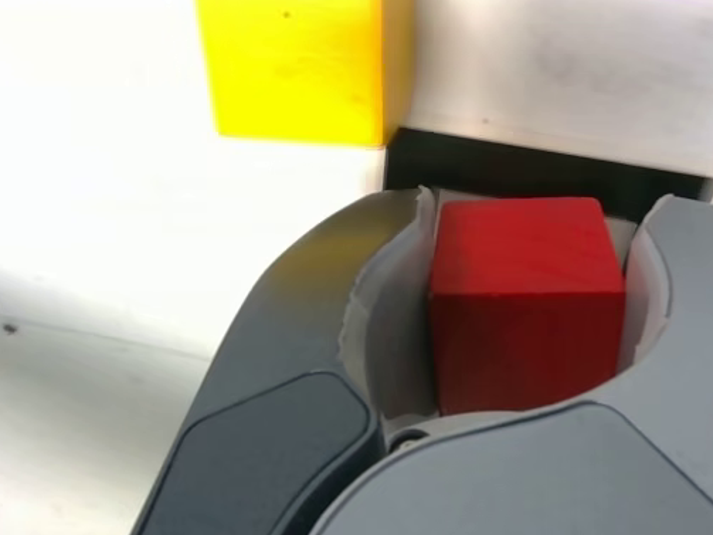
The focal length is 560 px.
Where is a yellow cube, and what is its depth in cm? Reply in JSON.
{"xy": [306, 26], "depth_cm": 11.3}
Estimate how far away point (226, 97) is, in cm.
12.3
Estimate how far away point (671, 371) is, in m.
0.066
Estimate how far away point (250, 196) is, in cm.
18.2
